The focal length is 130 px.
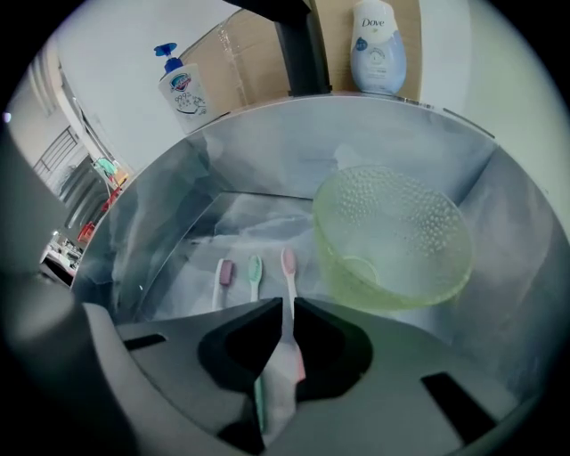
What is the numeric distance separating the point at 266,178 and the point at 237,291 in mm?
162

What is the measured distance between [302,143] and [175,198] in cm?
22.0

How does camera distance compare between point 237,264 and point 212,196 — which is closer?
point 237,264

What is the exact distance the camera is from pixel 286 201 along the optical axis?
213mm

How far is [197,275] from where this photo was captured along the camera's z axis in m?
0.163

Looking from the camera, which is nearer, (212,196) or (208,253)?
(208,253)

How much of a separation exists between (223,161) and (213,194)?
88mm

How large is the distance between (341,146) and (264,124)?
0.087 metres

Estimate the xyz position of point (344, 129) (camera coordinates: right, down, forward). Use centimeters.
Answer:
(5.3, -9.5, 10.3)

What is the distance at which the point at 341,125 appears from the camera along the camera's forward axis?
100 millimetres

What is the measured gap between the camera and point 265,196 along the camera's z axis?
0.232m

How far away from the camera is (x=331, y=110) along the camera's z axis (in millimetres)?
93

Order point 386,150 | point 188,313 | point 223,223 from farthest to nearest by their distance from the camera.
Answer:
1. point 223,223
2. point 188,313
3. point 386,150

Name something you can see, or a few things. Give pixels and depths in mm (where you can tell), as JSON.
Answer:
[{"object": "green toothbrush", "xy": [255, 267], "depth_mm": 155}, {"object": "pink toothbrush", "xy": [289, 267], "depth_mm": 149}, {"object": "blue-capped pump bottle", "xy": [183, 88]}, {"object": "translucent green cup", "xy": [402, 240]}, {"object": "metal sink", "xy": [268, 151], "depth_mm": 156}, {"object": "black faucet", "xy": [303, 44]}]

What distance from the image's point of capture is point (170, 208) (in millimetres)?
185

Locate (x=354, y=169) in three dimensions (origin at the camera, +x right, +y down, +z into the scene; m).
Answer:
(0.073, -0.068, 0.132)

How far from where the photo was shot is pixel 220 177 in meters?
0.235

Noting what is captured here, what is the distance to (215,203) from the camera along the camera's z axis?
25.6cm
